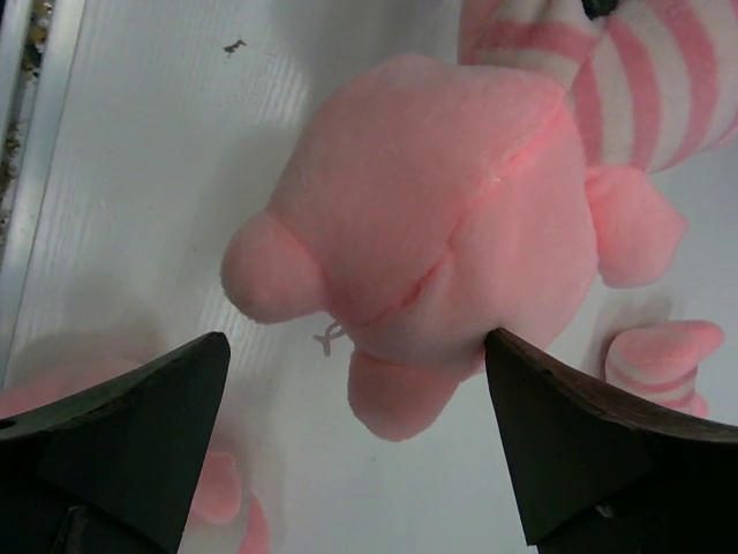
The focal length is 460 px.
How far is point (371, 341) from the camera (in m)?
0.136
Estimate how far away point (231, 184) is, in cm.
26.8
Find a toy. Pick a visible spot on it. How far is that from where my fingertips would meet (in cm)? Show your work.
Where the fingertips would meet: at (355, 339), depth ≈ 14.9 cm
Toy: at (452, 202), depth ≈ 12.2 cm
Ahead = object depth - fingertip depth = 12.2 - 14.9 = -2.7 cm
Right of the fingertips ≈ 2.7 cm
Down from the fingertips ≈ -4.0 cm
Total distance = √(ahead² + right² + down²) = √((-2.7)² + 2.7² + (-4.0)²) = 5.5 cm
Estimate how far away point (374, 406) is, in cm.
14.4
